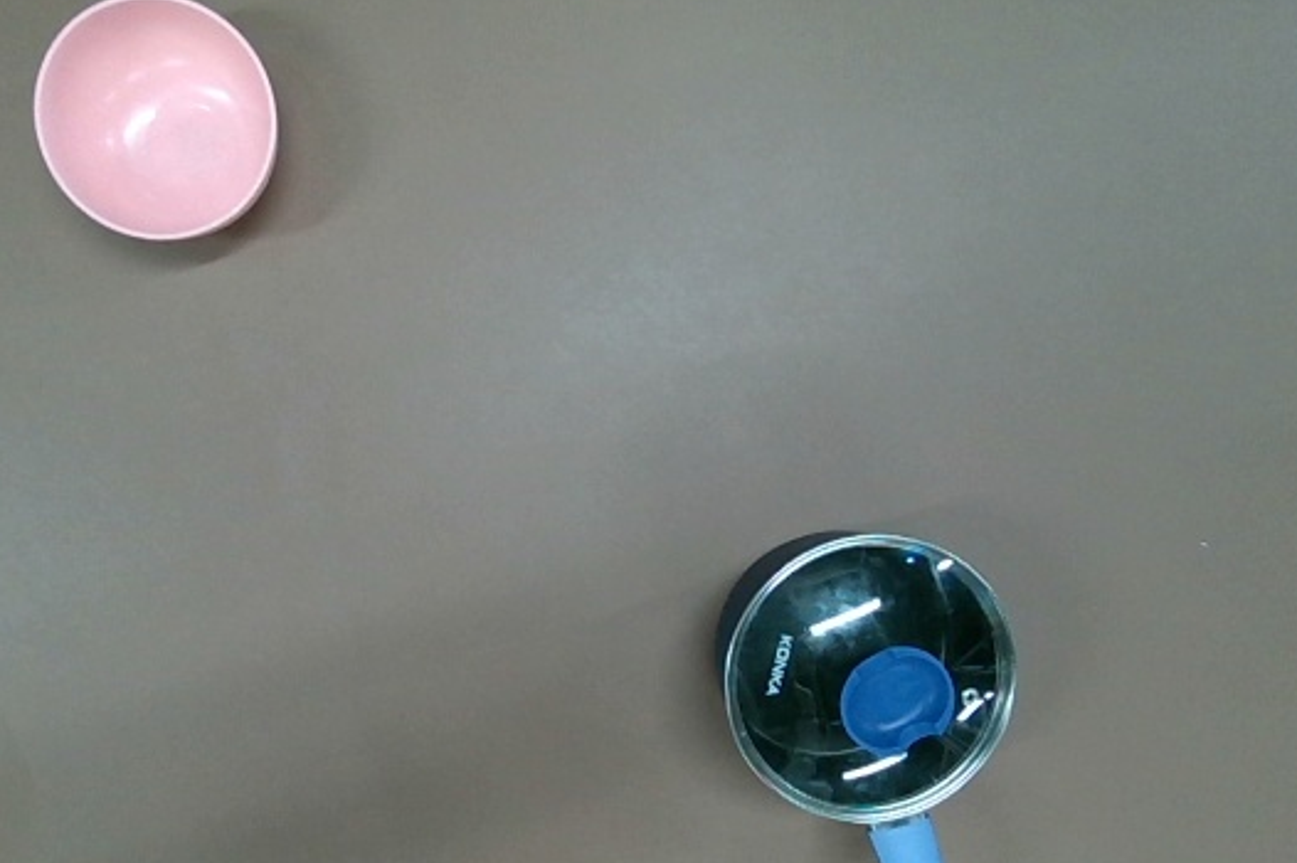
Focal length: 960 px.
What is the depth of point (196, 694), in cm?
63.8
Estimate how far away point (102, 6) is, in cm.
54.4
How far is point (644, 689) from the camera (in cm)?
64.4
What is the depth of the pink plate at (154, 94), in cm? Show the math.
Actual span ≈ 13.7 cm
Opposite edges: (35, 117), (274, 117)
Span in the image = 274 − 35 = 239 px
Depth = focal length × actual span ÷ span in the image = 960 × 13.7 ÷ 239 = 55.0 cm
